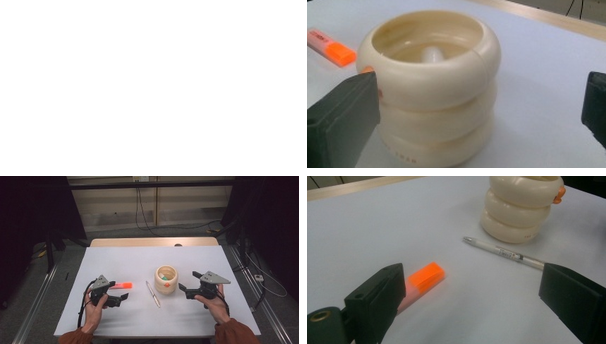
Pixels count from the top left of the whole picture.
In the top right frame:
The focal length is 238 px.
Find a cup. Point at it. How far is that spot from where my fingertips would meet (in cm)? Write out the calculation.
Where the fingertips would meet: pixel (478, 79), depth ≈ 11.2 cm
Cup: pixel (430, 87), depth ≈ 13.6 cm
Ahead = object depth - fingertip depth = 13.6 - 11.2 = 2.4 cm
Right of the fingertips ≈ -2.5 cm
Down from the fingertips ≈ 0.6 cm
Straight-line distance = √(ahead² + right² + down²) = √(2.4² + (-2.5)² + 0.6²) = 3.5 cm
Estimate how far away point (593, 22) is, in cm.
132.7
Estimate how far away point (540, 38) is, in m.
0.352
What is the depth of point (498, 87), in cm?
26.6
